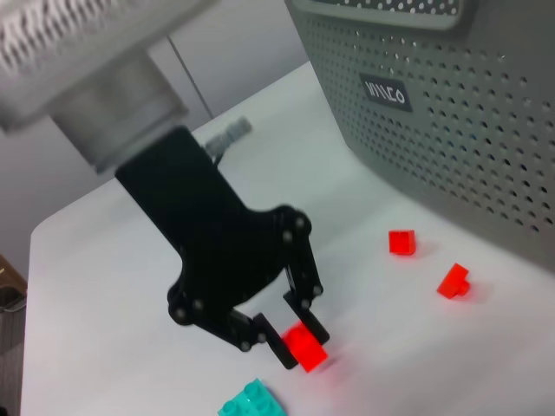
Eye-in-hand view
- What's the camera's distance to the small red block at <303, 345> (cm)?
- 30.2 cm
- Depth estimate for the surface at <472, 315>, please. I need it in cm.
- 30.9 cm
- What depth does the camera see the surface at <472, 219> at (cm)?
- 34.0 cm
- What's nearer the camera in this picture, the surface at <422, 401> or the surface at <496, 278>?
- the surface at <422, 401>
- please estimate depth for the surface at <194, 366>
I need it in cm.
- 37.3 cm
